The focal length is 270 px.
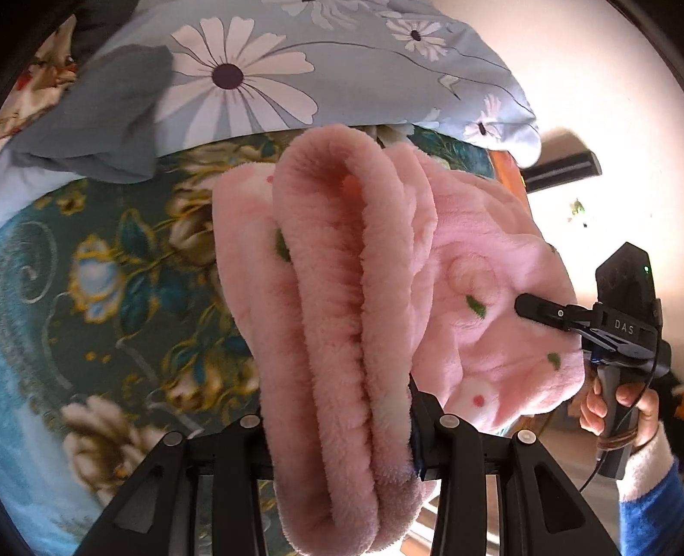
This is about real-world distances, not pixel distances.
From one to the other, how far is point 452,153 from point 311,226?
1.526 feet

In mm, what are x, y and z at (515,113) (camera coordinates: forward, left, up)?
(413, -382, 373)

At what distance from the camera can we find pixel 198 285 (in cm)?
23.0

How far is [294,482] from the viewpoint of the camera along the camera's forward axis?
0.214 ft

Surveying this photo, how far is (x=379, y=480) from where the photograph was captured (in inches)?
2.57

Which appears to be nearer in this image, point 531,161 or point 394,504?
point 394,504

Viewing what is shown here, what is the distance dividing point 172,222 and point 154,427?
0.21 metres

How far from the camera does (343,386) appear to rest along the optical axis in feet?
0.24

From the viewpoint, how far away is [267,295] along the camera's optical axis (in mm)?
85

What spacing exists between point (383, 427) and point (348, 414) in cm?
1.1

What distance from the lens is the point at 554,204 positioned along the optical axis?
113.0cm

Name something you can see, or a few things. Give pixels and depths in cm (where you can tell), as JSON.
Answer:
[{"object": "thick pink fleece garment", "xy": [342, 274], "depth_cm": 8.2}, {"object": "grey garment", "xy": [104, 127]}, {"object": "blue-grey daisy duvet", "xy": [264, 75]}, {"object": "teal floral blanket", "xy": [104, 300]}]

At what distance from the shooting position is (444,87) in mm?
312

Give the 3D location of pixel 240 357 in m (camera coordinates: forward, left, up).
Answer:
(0.243, 0.102, -0.078)

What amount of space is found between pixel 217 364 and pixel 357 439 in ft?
0.69

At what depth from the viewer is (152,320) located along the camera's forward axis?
204 millimetres

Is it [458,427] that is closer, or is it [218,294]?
[458,427]

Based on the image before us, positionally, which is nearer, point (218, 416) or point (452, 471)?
point (452, 471)
